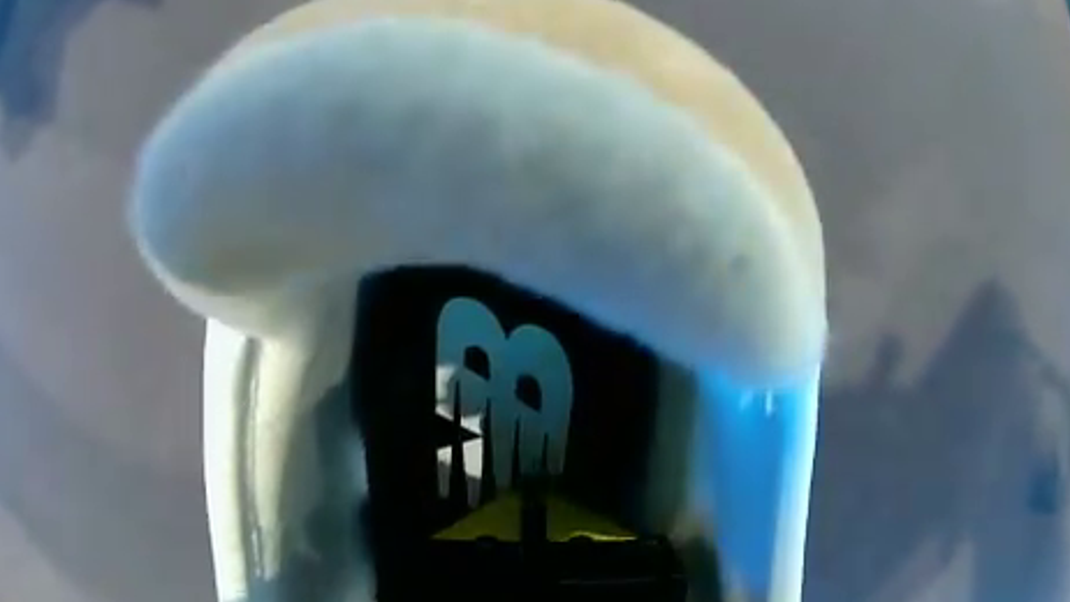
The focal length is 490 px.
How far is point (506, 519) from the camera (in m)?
0.088
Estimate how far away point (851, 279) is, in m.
0.134
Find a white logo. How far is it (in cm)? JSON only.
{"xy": [529, 429], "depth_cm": 10.2}
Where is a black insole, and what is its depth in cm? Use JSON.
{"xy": [394, 360], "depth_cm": 10.1}
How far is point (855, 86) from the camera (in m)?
0.130
